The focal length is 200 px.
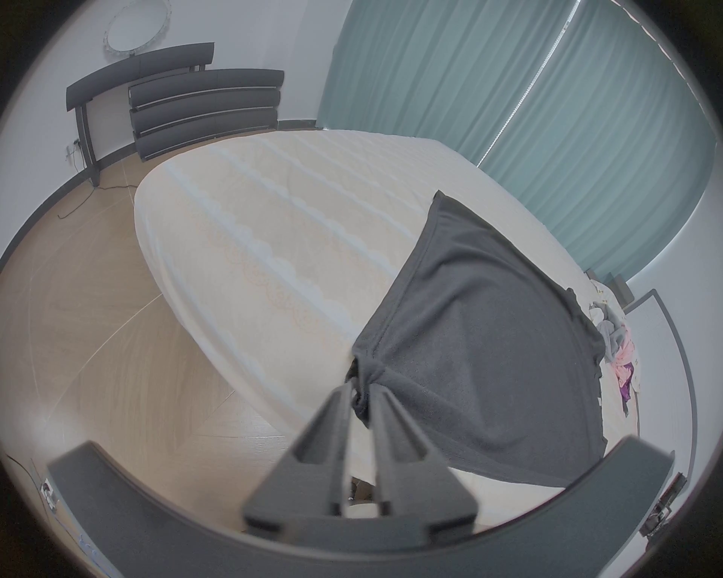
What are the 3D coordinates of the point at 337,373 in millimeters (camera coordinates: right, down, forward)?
(-16, 60, 132)

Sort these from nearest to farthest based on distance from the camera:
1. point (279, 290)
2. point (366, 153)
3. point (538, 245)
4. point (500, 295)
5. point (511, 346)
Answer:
point (279, 290) < point (511, 346) < point (500, 295) < point (366, 153) < point (538, 245)

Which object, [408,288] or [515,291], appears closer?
[408,288]

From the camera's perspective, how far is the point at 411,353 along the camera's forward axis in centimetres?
14.4

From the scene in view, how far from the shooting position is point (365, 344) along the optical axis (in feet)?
0.47

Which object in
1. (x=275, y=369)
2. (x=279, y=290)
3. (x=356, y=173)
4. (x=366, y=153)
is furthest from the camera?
(x=366, y=153)

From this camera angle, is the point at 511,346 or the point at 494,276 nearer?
the point at 511,346

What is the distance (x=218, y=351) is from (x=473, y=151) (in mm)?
1789

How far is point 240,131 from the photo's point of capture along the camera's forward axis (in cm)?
121.4

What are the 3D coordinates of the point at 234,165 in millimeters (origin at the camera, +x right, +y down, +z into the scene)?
(-176, -171, 213)

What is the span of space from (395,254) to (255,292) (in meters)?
0.15

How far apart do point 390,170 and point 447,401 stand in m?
0.41

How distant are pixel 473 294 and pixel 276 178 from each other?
0.955ft

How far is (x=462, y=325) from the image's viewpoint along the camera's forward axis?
17.7 centimetres

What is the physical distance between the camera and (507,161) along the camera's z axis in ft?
3.45

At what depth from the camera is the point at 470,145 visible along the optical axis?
1.14m

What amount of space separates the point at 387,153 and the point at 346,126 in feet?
5.74

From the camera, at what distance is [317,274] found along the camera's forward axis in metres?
0.17

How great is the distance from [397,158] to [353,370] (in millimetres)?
512

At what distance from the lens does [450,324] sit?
17.7 cm

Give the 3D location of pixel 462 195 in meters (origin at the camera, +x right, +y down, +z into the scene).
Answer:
(0.268, -0.246, 0.447)

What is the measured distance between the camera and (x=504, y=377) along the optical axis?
0.508ft
